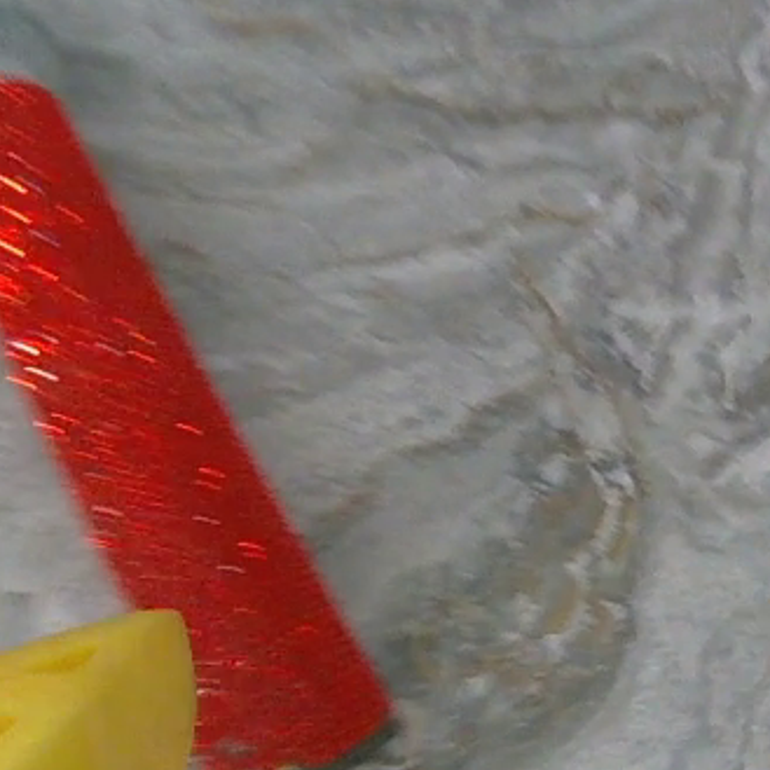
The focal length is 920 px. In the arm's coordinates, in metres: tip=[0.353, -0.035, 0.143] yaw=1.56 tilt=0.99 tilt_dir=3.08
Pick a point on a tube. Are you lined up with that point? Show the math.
Tube: at (111, 422)
Going straight down, the gripper lands at: (446, 761)
Offset right in the picture ≈ -0.072 m
Offset up in the picture ≈ 0.061 m
Picture right, in the arm's axes = (cos(yaw), sin(yaw)) = (cos(1.56), sin(1.56)) = (0.011, 1.000)
Picture up, in the arm's axes = (-sin(yaw), cos(yaw)) = (-1.000, 0.011)
Move = offset right * picture right + offset up * picture up = -0.072 * (0.011, 1.000) + 0.061 * (-1.000, 0.011) = (-0.062, -0.071) m
Goal = tip + move = (0.353, -0.035) + (-0.062, -0.071) = (0.291, -0.106) m
Distance to move = sqrt((-0.062)^2 + (-0.071)^2) = 0.094 m
Lined up (within 0.02 m)? 0.094 >= 0.02, so no
